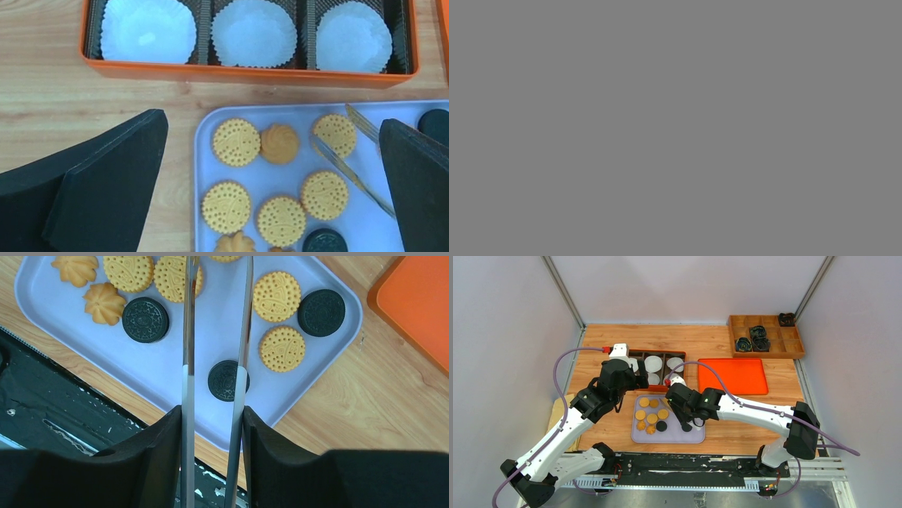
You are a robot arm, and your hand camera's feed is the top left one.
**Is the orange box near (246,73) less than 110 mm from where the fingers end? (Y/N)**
N

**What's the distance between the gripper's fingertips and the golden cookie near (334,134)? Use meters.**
0.249 m

